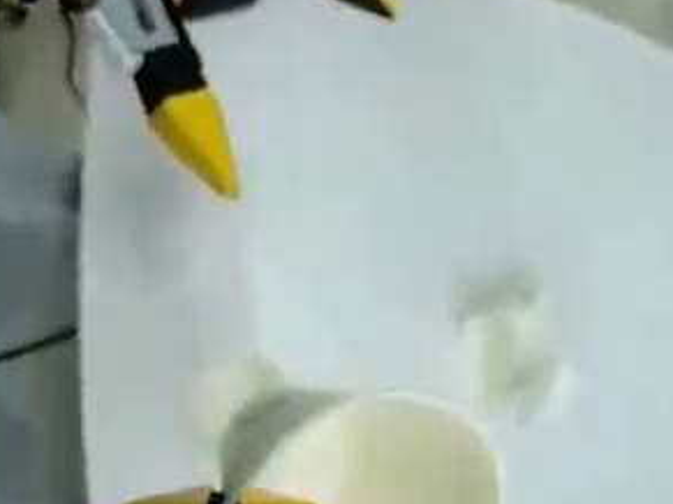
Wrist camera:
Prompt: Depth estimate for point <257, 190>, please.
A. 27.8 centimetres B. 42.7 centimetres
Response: B

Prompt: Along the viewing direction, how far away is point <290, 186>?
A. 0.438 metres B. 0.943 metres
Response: A

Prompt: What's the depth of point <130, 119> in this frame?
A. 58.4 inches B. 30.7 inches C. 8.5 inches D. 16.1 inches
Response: D

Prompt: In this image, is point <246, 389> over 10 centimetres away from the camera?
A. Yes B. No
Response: A

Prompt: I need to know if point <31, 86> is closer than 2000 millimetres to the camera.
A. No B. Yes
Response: B

